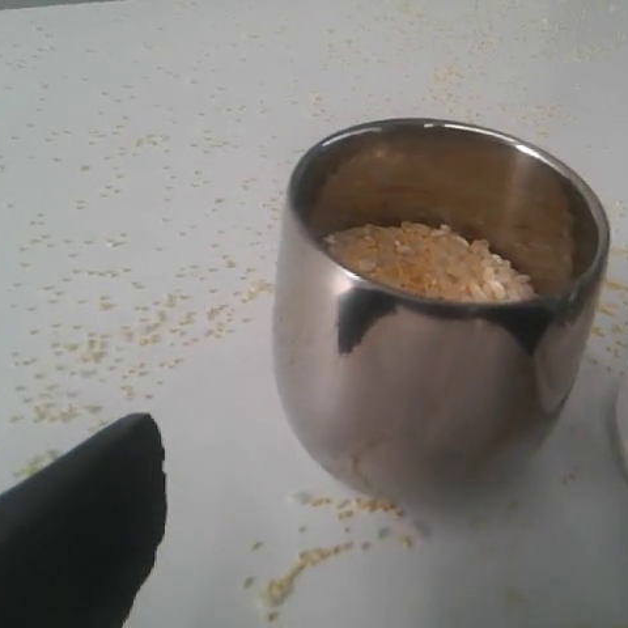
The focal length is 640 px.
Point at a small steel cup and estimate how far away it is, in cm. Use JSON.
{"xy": [419, 398], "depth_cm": 12.8}
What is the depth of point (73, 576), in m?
0.090
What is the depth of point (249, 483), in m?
0.164
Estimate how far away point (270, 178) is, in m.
0.265
